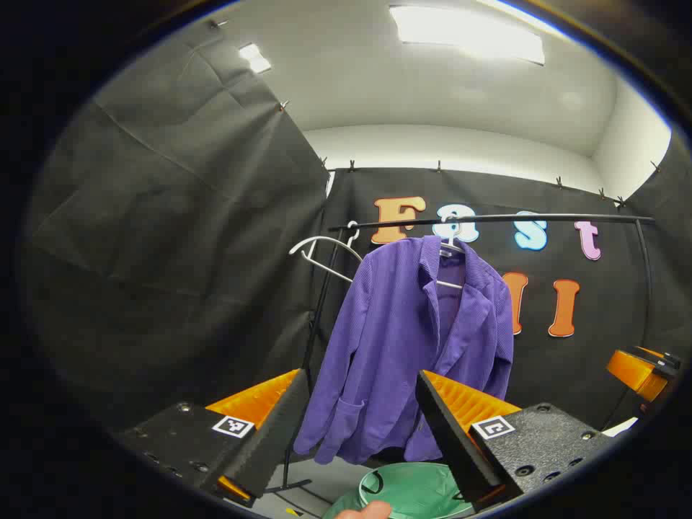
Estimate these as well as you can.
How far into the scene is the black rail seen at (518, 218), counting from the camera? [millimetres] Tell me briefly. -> The camera is separated from the black rail seen at (518, 218) by 388 mm.
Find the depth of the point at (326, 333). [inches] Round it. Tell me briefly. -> In this image, the depth of the point at (326, 333) is roughly 42 in.
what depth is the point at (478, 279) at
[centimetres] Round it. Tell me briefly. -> The estimated depth of the point at (478, 279) from the camera is 43 cm.
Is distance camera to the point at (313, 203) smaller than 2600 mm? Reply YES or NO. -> YES
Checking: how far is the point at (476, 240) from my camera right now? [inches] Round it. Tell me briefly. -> The z-distance from the camera to the point at (476, 240) is 37 in.
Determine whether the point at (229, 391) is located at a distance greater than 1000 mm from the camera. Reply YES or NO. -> NO
